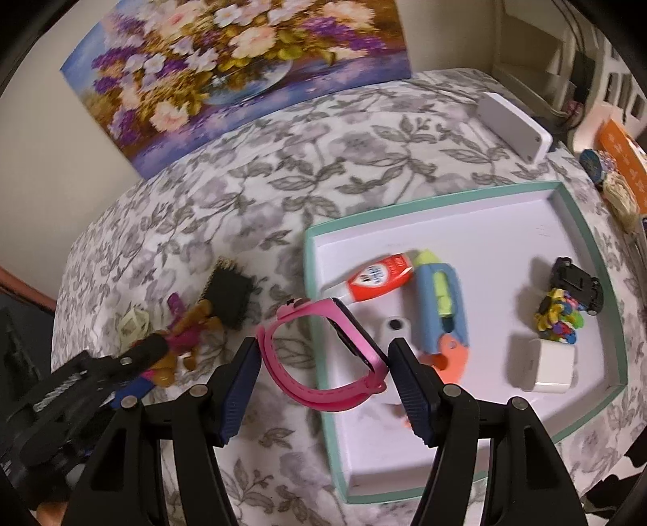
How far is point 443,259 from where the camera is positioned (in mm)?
203

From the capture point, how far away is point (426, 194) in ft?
0.780

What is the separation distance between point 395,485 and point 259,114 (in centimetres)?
54.4

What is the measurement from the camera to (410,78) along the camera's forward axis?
1.129ft

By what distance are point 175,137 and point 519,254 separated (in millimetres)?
570

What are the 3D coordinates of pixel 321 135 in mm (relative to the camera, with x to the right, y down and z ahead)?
(-3, -178, 315)

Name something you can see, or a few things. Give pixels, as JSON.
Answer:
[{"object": "floral painting", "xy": [226, 60]}]

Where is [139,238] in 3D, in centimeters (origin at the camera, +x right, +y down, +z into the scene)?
(-32.5, -4.9, 35.2)

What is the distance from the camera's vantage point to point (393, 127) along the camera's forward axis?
0.291 meters

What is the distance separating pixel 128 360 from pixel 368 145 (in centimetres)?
32.6

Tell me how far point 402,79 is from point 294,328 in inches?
17.65

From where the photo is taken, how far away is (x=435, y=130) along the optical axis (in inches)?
10.75

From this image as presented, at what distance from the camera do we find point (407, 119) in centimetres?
29.0

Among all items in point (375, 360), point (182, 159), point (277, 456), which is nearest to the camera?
point (375, 360)

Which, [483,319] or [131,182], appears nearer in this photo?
[483,319]

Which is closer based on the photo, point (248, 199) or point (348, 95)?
point (248, 199)

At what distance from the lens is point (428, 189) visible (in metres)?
0.239

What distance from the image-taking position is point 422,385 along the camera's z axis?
73mm
